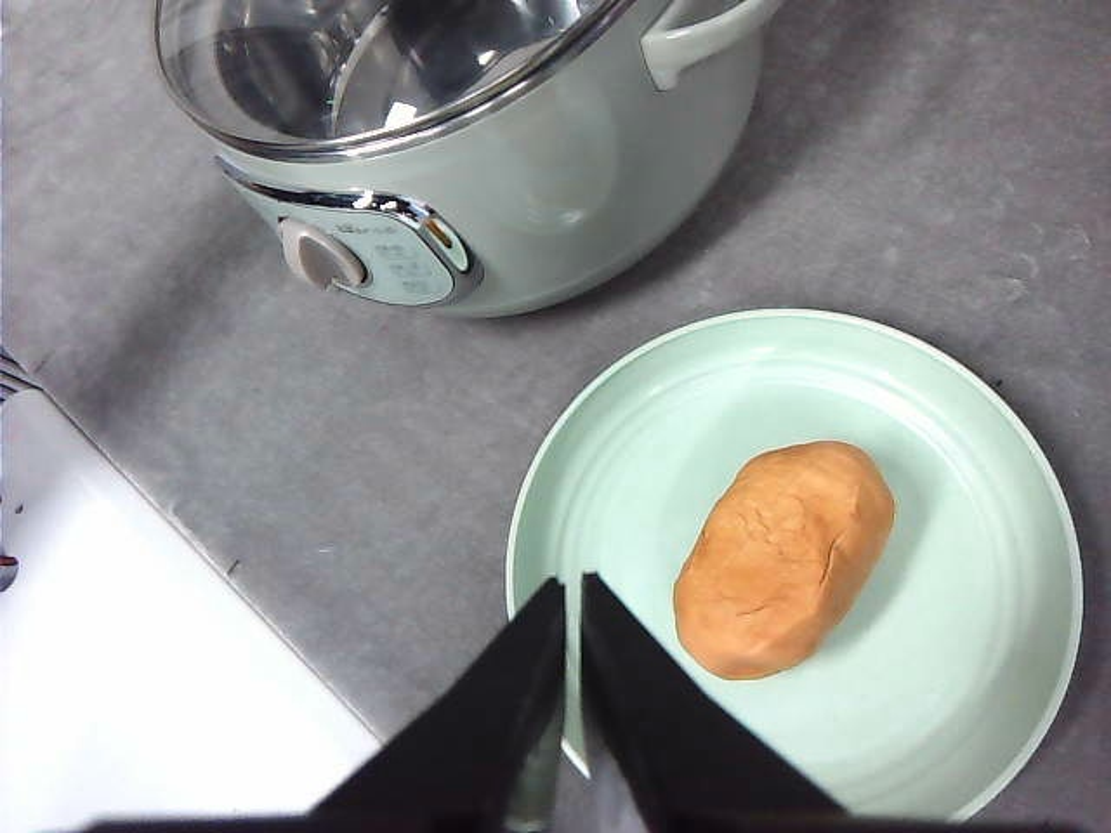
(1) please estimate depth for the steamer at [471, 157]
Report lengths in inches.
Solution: 10.8 in.
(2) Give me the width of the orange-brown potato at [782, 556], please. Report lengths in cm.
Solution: 5.3 cm.
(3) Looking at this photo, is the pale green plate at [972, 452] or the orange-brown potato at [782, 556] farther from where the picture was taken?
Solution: The pale green plate.
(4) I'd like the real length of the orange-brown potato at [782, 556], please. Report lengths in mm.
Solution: 88 mm.
